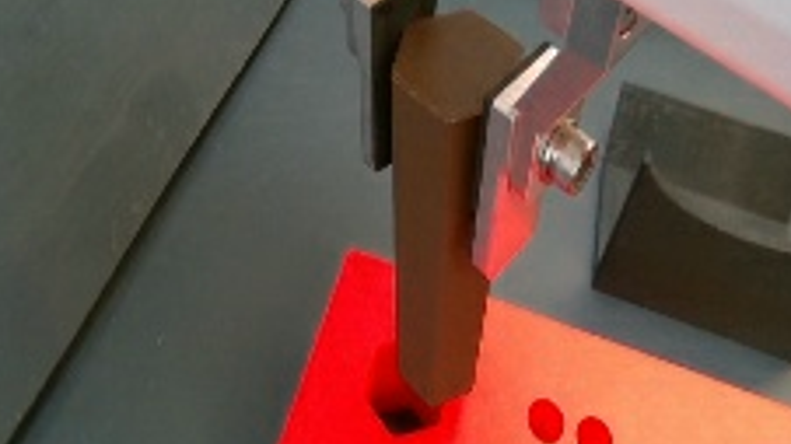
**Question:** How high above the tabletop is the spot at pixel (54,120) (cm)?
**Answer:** 5.2

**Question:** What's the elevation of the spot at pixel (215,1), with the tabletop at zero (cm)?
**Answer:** 3.2

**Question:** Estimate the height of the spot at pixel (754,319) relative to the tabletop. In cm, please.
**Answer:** 1.6

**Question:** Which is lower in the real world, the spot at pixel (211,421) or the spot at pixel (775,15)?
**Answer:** spot at pixel (211,421)

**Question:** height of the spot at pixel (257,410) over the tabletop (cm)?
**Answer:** 0.0

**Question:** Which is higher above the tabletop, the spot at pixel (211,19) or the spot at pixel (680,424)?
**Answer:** spot at pixel (680,424)

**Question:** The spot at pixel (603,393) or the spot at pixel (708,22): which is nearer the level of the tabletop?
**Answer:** spot at pixel (603,393)

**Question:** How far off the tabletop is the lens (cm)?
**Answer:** 24.7

